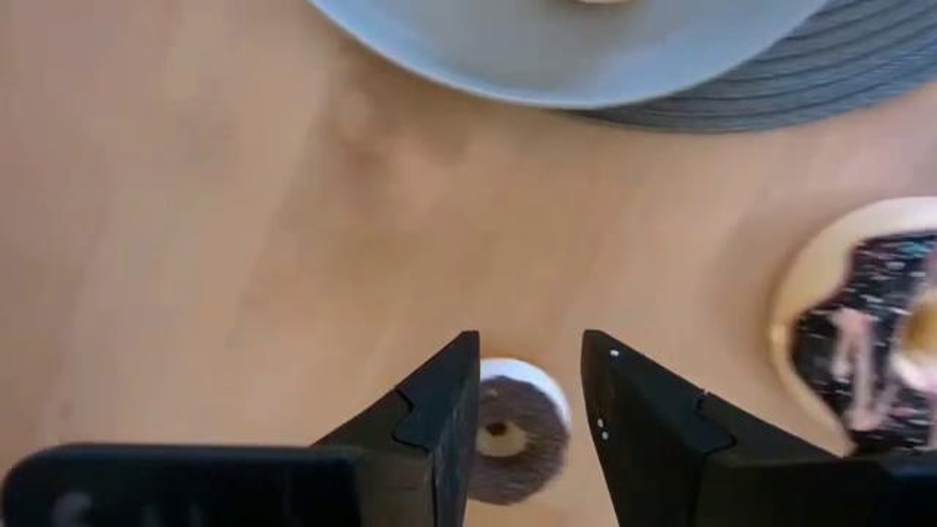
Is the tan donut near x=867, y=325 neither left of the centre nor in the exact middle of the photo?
yes
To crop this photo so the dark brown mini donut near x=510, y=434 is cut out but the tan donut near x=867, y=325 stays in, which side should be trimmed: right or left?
left
